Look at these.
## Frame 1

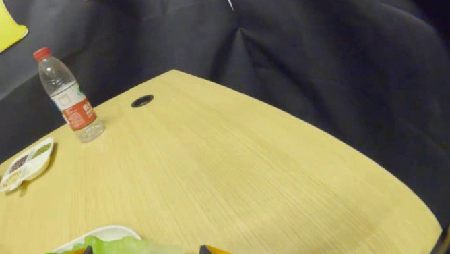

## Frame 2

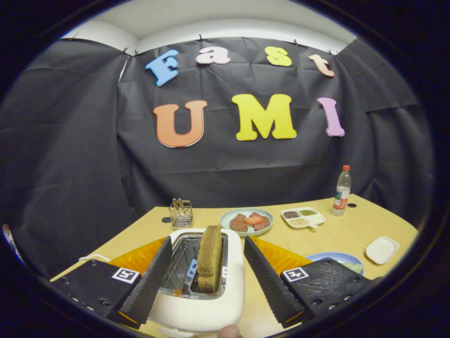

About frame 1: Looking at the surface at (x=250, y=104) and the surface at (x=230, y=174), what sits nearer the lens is the surface at (x=230, y=174).
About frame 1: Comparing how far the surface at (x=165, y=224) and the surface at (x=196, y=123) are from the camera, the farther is the surface at (x=196, y=123).
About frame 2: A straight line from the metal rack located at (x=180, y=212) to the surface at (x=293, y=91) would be 991 millimeters long.
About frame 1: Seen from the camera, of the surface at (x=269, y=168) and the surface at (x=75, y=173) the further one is the surface at (x=75, y=173).
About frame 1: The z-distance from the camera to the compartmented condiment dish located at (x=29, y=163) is 325 millimeters.
